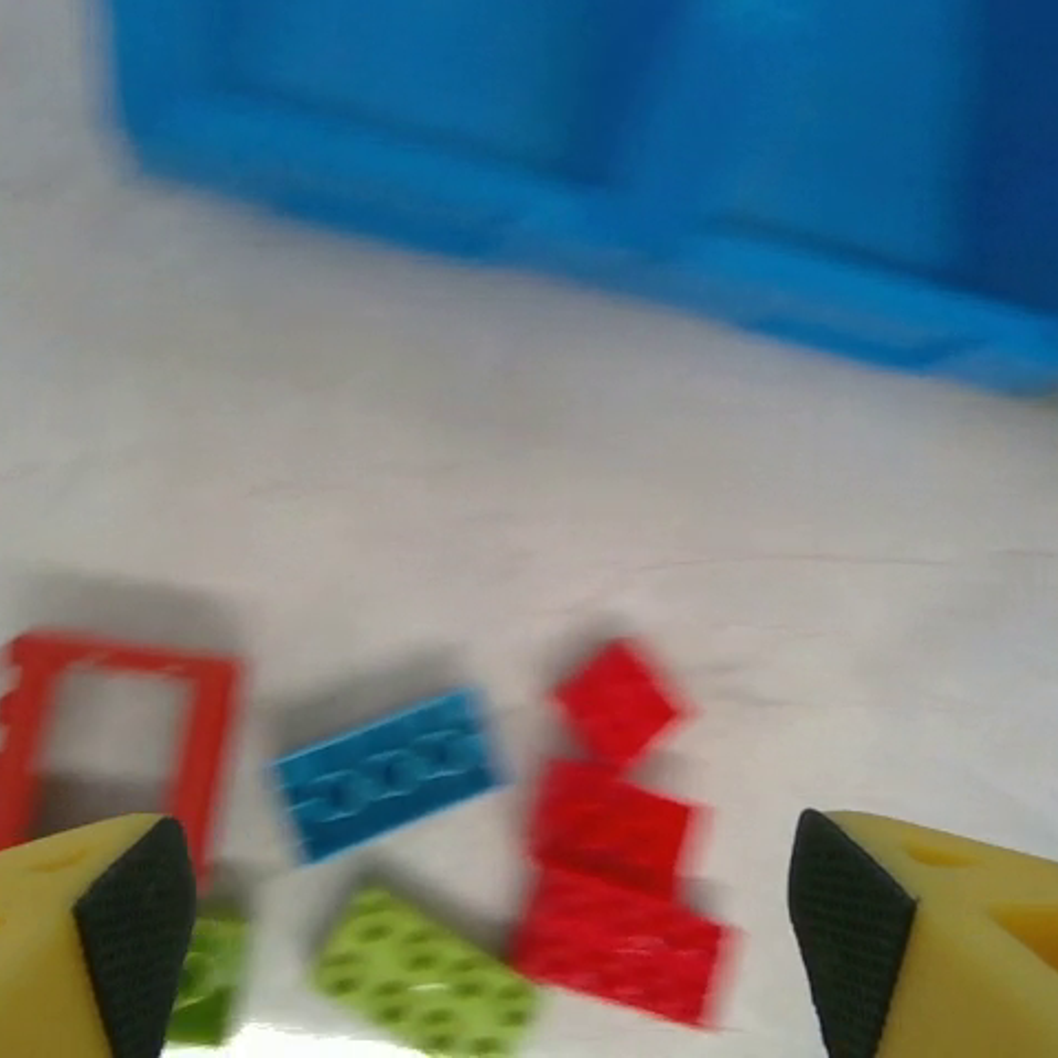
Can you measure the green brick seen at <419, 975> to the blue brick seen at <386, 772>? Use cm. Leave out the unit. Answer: 5.8
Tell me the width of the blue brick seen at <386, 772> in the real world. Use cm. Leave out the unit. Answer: 3.1
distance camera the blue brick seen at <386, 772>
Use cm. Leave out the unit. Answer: 25.0
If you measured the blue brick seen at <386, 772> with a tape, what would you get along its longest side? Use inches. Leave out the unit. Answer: 2.4
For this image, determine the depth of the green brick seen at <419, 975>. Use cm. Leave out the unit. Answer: 24.5
